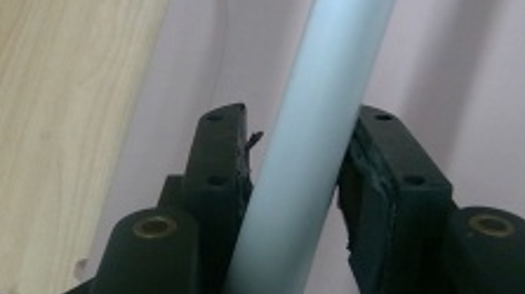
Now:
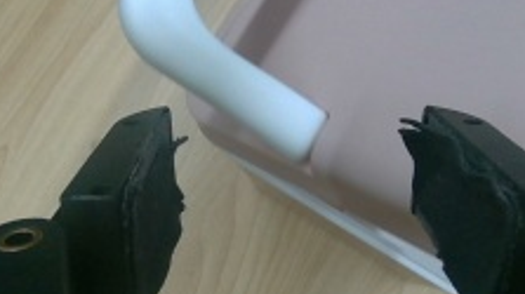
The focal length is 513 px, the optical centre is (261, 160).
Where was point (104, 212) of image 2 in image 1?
on the gripper
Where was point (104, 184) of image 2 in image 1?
on the gripper
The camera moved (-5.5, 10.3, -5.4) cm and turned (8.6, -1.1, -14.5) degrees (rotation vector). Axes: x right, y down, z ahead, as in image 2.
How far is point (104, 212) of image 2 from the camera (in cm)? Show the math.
Same point in image 1: it moves with the camera, so can't triangulate
Depth by eye ~ 7.8 cm
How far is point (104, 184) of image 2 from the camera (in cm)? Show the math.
Same point in image 1: it moves with the camera, so can't triangulate
Depth by eye ~ 8.1 cm
